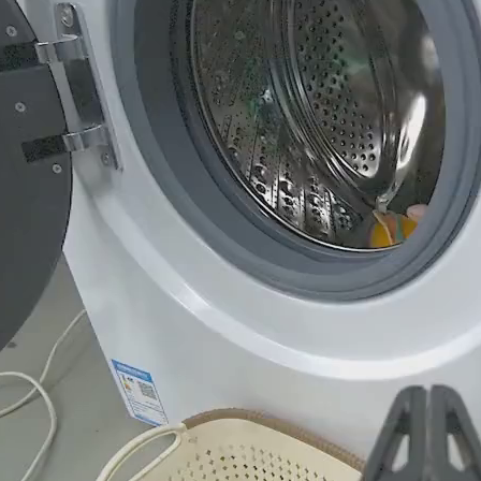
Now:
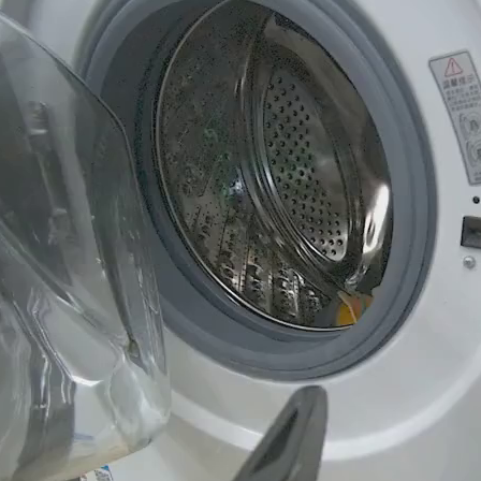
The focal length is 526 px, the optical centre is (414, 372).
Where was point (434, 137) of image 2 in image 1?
out of view
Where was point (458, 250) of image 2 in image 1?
out of view
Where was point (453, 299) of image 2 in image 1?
out of view
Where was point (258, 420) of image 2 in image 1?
[297, 339]
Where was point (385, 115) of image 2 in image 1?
[442, 24]
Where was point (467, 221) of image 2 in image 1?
out of view
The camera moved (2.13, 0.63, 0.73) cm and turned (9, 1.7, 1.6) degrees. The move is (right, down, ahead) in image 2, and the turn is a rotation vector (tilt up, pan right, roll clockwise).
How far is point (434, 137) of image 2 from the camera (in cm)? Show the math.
Match in image 1: out of view, so can't triangulate
Depth ~ 35.2 cm
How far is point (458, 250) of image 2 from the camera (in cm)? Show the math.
Match in image 1: out of view, so can't triangulate
Depth ~ 38.3 cm
